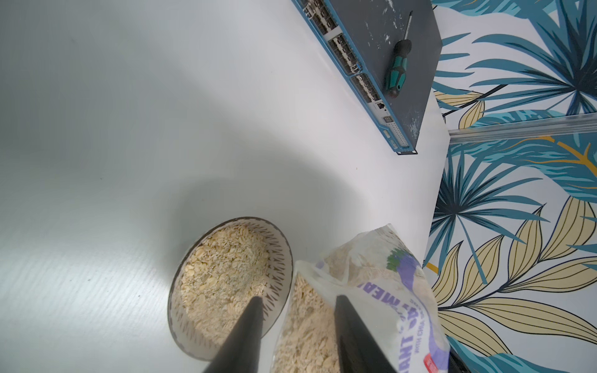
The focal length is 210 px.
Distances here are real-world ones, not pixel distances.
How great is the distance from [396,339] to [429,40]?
0.562 meters

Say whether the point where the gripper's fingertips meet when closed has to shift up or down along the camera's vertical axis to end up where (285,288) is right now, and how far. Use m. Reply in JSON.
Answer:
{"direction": "down", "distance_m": 0.050}

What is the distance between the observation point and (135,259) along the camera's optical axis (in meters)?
0.180

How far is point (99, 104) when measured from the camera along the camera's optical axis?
16.2 centimetres

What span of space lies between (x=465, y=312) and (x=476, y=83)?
588 millimetres

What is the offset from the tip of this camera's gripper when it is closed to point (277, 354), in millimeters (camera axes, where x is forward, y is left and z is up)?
(32, 12, -45)

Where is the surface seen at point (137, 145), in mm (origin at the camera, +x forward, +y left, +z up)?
(178, 136, 32)

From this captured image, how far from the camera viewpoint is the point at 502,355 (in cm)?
48.4

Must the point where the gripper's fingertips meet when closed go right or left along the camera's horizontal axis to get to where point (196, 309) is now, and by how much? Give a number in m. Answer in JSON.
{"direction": "left", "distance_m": 0.088}

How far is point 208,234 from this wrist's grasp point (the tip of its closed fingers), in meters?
0.099

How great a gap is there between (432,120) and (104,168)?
2.422 feet

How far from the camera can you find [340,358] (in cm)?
8.4

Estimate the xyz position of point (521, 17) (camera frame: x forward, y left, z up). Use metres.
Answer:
(0.433, -0.466, 0.327)

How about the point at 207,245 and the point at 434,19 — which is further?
the point at 434,19

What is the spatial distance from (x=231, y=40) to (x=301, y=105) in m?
0.111

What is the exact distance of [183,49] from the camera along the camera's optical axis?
0.196m

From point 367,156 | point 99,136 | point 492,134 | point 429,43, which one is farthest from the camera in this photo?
point 492,134

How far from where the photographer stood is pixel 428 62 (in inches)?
18.20

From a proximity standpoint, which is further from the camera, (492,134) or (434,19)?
(492,134)

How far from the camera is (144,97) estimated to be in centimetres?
17.9

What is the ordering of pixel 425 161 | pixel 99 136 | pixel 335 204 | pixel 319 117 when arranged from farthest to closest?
pixel 425 161 → pixel 335 204 → pixel 319 117 → pixel 99 136

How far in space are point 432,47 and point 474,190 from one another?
1.454 ft

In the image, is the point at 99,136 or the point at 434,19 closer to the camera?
the point at 99,136

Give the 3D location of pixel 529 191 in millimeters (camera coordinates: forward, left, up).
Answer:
(573, -638, -14)

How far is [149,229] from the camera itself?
0.186 metres

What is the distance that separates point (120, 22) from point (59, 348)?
23.8 centimetres

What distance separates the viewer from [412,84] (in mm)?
417
